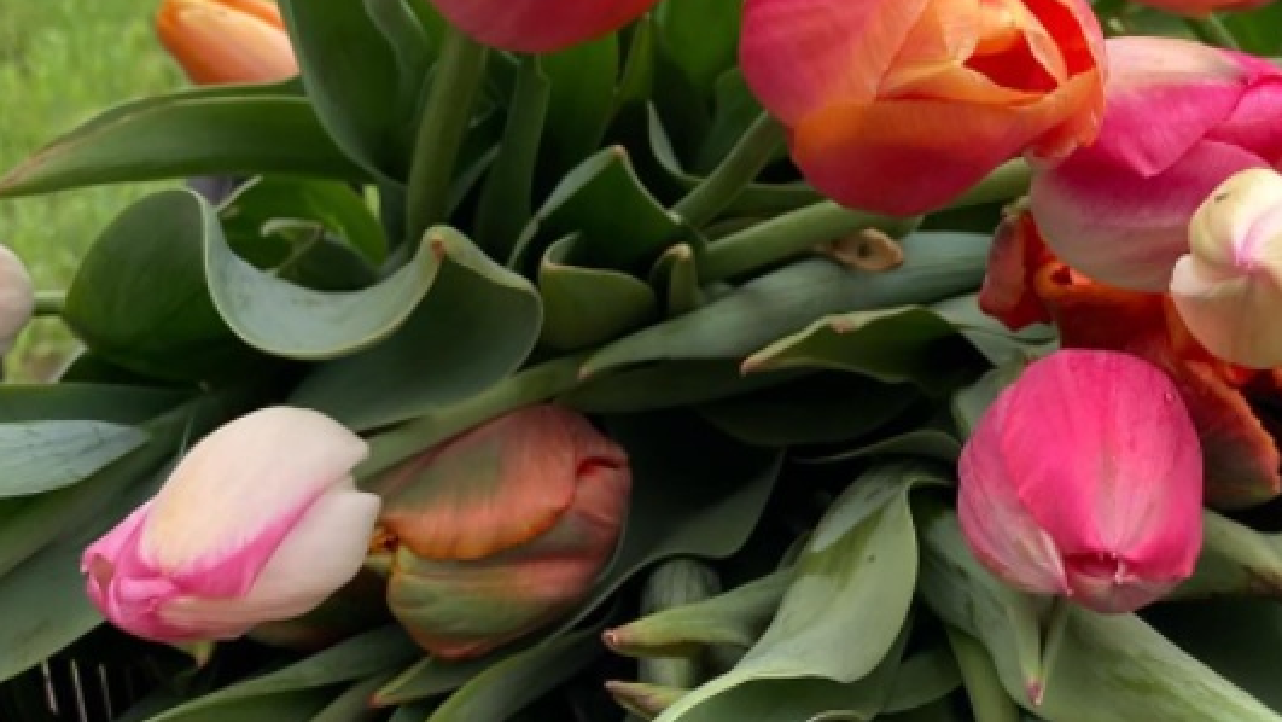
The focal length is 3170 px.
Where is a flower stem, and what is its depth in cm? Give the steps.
Pixel: (443, 134)
Edges: (414, 245), (467, 35)
Apparent size = √((467 - 414)² + (245 - 35)²) = 217 px
Actual size ≈ 4.7 cm
Distance = focal length × actual size / apparent size = 3170 × 4.7 / 217 = 68.7 cm
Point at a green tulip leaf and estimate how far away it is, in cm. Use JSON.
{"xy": [187, 143], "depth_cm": 72.3}
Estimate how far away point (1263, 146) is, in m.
0.625
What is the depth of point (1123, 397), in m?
0.609
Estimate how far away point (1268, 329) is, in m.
0.591
